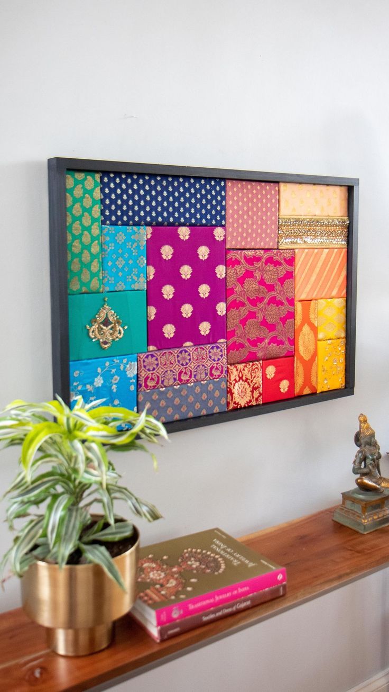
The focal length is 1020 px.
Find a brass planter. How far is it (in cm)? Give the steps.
Pixel: (79, 601)
Edges: (31, 618), (135, 583)
Size in the image = √((135 − 31)² + (618 − 583)²) = 110 px
Physical size ≈ 17.8 cm
Distance = focal length × physical size ÷ size in the image = 1020 × 17.8 ÷ 110 = 165.1 cm
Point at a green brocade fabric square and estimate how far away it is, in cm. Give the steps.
Pixel: (84, 232)
Edges: (80, 171), (85, 293)
Size in the image = √((85 − 80)² + (293 − 171)²) = 122 px
Physical size ≈ 22.4 cm
Distance = focal length × physical size ÷ size in the image = 1020 × 22.4 ÷ 122 = 187.3 cm
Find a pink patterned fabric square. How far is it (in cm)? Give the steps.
Pixel: (185, 286)
Edges: (182, 345), (188, 226)
Size in the image = √((188 − 182)² + (345 − 226)²) = 119 px
Physical size ≈ 23.7 cm
Distance = focal length × physical size ÷ size in the image = 1020 × 23.7 ÷ 119 = 203.1 cm
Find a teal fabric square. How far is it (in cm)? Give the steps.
Pixel: (123, 311)
Edges: (69, 333), (146, 315)
Size in the image = √((146 − 69)² + (333 − 315)²) = 79 px
Physical size ≈ 15.0 cm
Distance = focal length × physical size ÷ size in the image = 1020 × 15.0 ÷ 79 = 193.7 cm
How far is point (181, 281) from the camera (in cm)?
202.2
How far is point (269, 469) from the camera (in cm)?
227.5
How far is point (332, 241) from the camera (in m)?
2.29
